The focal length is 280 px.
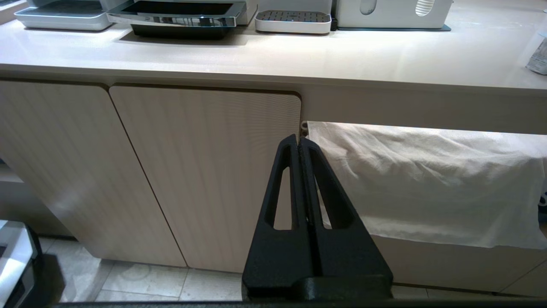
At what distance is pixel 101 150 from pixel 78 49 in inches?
9.56

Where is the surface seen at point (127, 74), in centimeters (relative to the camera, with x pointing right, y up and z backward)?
(-29.4, 16.6, -55.7)

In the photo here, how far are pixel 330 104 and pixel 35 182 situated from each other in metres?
0.924

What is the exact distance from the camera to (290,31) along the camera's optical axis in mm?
697

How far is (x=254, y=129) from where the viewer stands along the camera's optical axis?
2.032 feet

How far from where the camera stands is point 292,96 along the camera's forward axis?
1.814 ft

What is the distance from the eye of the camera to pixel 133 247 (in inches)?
42.95

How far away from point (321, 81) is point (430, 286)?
1.031 m

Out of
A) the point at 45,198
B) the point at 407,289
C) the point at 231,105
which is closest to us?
the point at 231,105

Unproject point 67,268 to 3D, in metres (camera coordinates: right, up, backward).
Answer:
(-0.906, -0.489, -1.213)

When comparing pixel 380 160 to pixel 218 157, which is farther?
pixel 380 160

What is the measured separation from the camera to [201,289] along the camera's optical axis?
3.732 feet

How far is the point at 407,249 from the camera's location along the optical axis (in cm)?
91.7

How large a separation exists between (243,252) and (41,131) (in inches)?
27.37

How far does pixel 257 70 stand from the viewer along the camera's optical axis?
54.9 cm

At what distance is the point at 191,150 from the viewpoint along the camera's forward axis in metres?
0.683

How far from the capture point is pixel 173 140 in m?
0.666

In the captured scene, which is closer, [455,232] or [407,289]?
[455,232]

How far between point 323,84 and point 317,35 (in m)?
0.232

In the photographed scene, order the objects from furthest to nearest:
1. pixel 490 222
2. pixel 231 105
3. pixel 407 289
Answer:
pixel 407 289, pixel 490 222, pixel 231 105

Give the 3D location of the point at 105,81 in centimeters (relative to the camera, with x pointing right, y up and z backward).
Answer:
(-35.3, 15.8, -57.9)

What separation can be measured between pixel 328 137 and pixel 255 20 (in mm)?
401

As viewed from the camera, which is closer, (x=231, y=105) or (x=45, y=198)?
(x=231, y=105)
